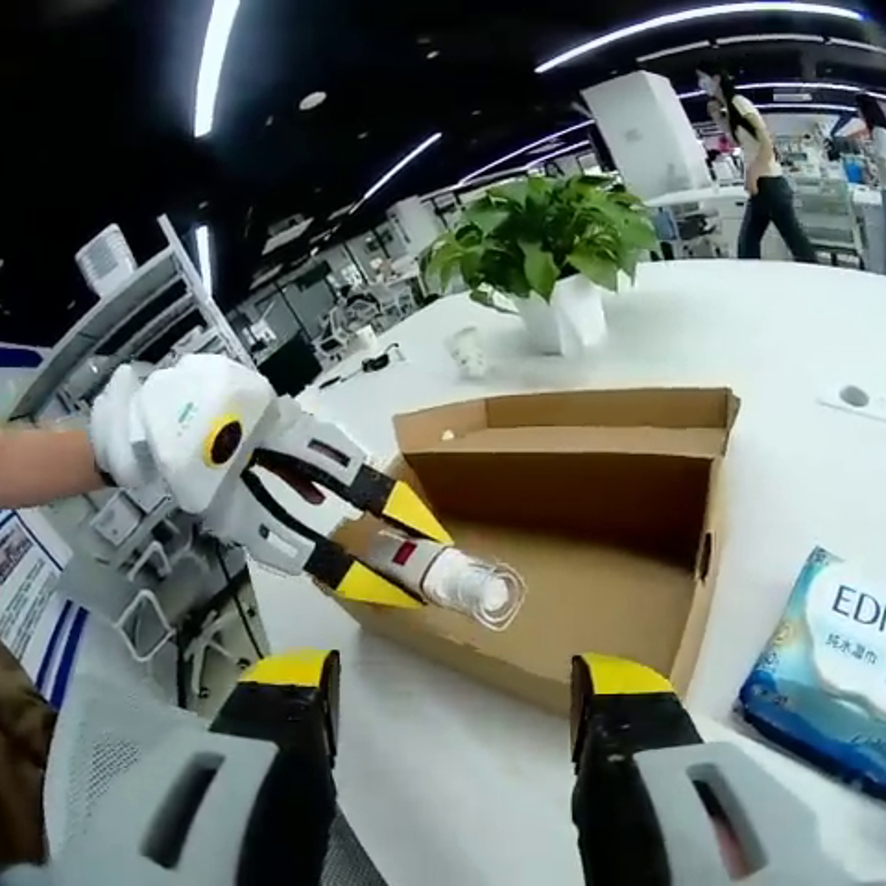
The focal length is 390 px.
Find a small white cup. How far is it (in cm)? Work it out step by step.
Location: (464, 346)
Opposite edges: (460, 330), (473, 377)
Size in pixels = √((473 - 460)² + (377 - 330)²) = 49 px
Real size ≈ 8.9 cm
Distance from the camera = focal length · real size / size in pixels = 390 · 8.9 / 49 = 70.8 cm
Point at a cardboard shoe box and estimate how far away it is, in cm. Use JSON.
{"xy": [578, 488], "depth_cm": 28.8}
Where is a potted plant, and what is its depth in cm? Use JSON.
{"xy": [541, 240], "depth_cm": 47.8}
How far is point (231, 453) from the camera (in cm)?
16.0
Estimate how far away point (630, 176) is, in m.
3.504
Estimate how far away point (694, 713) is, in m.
0.166
